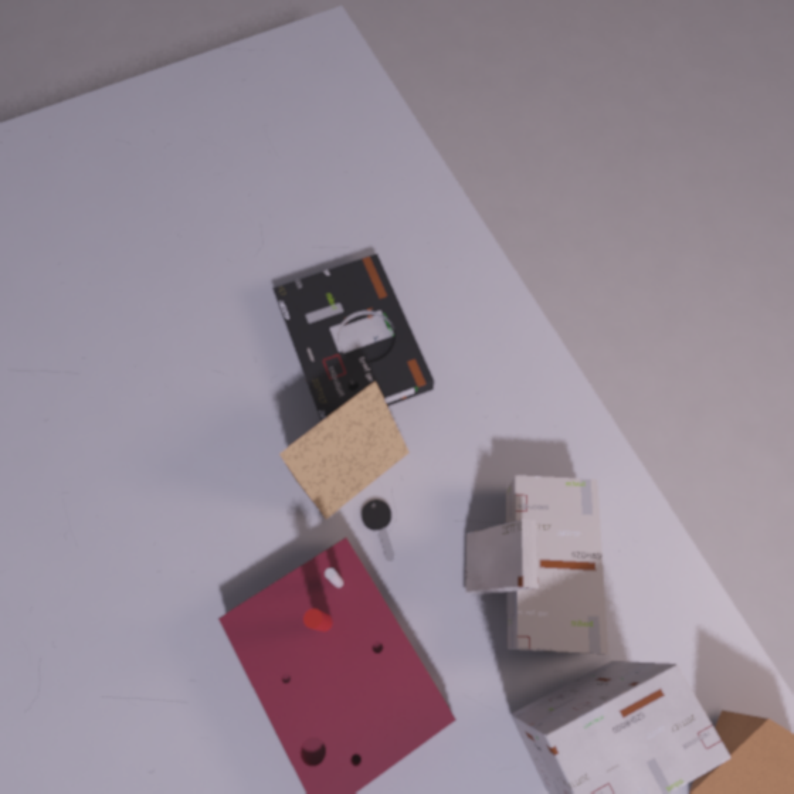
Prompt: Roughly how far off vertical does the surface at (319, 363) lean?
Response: 90°

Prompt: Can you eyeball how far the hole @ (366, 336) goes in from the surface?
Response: 0.5cm

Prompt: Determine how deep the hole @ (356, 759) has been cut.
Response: 1.3cm

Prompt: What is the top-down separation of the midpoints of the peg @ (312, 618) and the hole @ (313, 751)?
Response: 8.4cm

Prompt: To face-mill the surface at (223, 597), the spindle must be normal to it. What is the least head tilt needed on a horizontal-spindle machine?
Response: 90°

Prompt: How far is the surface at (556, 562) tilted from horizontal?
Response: 0°

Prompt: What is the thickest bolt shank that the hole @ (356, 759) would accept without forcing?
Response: 0.8cm

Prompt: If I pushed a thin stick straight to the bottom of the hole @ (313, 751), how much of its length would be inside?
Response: 0.9cm

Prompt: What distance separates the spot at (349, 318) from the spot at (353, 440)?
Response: 13.0cm

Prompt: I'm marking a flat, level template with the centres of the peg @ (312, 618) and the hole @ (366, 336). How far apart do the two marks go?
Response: 24.3cm

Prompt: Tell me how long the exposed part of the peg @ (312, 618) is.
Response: 6.5cm

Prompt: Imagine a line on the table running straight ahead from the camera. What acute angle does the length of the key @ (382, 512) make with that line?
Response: 8°

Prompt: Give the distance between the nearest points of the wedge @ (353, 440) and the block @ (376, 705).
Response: 2.6cm

